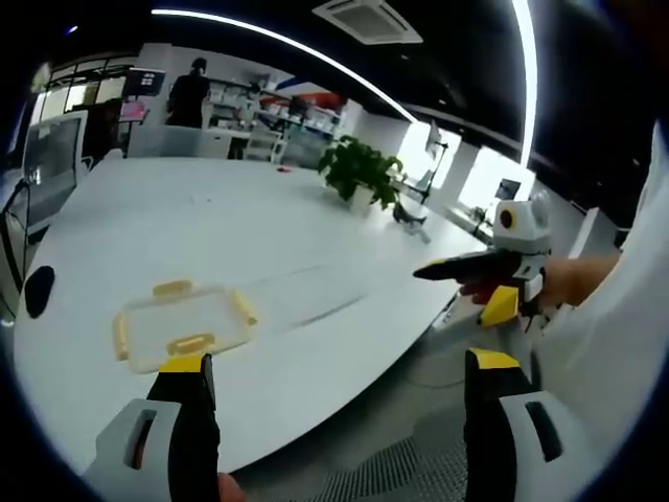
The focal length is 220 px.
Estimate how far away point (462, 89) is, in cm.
293.4
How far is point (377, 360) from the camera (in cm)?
29.9
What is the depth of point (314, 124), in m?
5.123
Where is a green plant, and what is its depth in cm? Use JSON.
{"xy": [356, 164], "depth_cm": 78.7}
